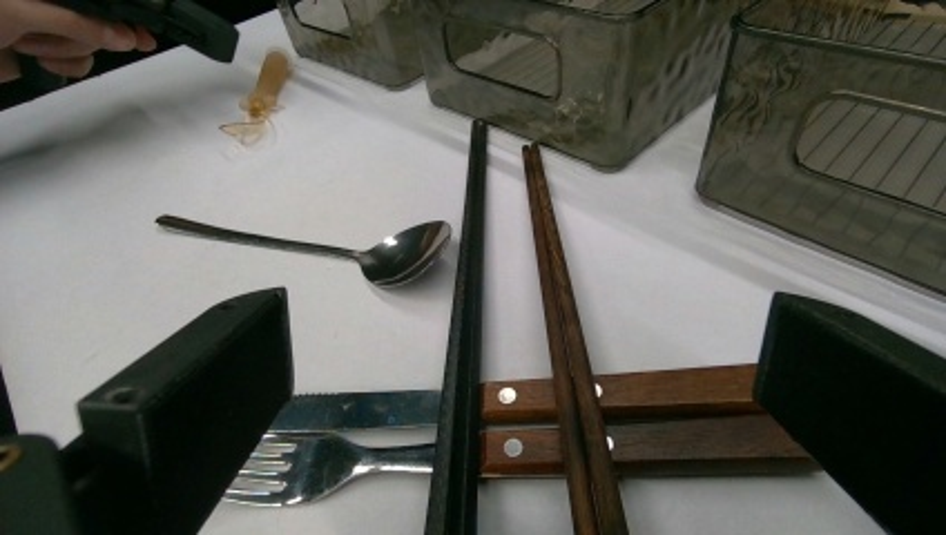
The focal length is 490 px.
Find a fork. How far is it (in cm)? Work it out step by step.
Pixel: (277, 482)
Edges: (327, 433), (329, 493)
Size in the image = sqrt((329 - 327)^2 + (493 - 433)^2) = 60 px
Real size ≈ 1.9 cm
Distance from the camera = focal length * real size / size in the image = 490 * 1.9 / 60 = 15.5 cm
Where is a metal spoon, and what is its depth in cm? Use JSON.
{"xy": [396, 261], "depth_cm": 21.0}
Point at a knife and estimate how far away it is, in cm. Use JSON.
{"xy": [690, 393], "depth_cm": 14.9}
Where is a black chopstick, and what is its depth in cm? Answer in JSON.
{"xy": [451, 502], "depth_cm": 13.5}
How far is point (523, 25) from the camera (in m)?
0.229
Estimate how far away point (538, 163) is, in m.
0.252
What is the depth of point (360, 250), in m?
0.230
